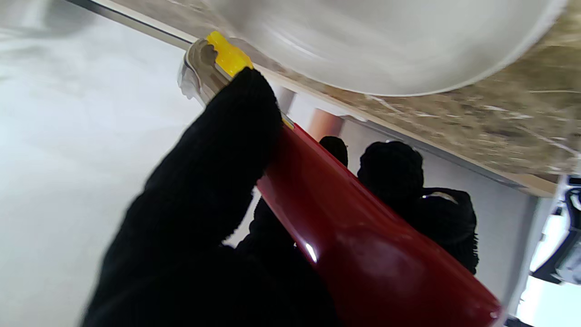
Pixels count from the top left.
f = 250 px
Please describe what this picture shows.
A black gripper holds a glossy red object with a yellow part at one end, near a white, rounded item on a brown marbled surface.
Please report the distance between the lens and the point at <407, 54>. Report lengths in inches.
8.9in
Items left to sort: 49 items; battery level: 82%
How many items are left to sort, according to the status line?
There are 49 items left to sort.
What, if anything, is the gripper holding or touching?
The gripper is holding a glossy red object with a yellow part near its end.
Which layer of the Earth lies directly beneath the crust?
The mantle lies directly beneath the Earth's crust.
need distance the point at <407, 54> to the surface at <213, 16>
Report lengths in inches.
9.9in
